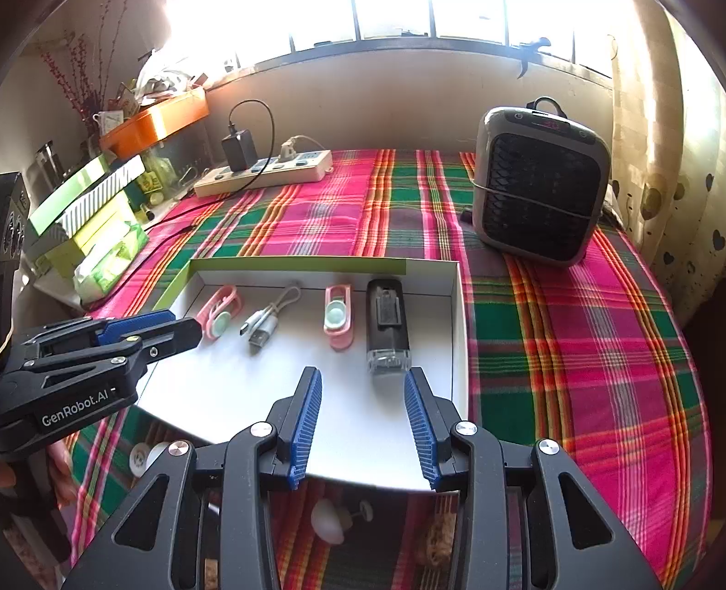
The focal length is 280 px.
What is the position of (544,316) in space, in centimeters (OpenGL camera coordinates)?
(14.4, -1.6, -19.0)

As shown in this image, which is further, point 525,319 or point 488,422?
point 525,319

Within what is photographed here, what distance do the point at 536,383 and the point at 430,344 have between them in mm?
80

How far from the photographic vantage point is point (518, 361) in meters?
0.168

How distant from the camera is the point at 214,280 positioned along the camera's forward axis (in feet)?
0.815

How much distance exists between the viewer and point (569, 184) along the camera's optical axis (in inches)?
6.36

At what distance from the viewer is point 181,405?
16.9 centimetres

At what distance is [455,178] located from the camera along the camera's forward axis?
1.189 feet

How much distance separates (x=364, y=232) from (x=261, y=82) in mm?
477

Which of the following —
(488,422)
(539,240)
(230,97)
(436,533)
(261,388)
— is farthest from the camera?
(230,97)

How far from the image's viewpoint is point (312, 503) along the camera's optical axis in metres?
0.124

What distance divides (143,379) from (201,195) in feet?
1.244

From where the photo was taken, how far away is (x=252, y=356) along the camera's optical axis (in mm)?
194

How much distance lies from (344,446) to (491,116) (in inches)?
10.13

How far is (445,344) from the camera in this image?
7.20 inches

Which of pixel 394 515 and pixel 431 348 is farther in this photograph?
pixel 431 348

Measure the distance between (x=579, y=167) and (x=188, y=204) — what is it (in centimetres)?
56.4

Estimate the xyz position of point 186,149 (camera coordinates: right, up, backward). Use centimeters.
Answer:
(-39.5, 33.3, -48.4)

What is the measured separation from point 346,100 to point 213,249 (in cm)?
39.4

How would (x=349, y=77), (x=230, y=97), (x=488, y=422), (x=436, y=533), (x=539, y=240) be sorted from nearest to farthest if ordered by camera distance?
(x=436, y=533) < (x=488, y=422) < (x=539, y=240) < (x=349, y=77) < (x=230, y=97)

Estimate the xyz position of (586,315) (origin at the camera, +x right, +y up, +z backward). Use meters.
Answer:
(0.188, -0.016, -0.183)

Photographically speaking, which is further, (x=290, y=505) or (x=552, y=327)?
(x=552, y=327)

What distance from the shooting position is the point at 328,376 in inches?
7.01
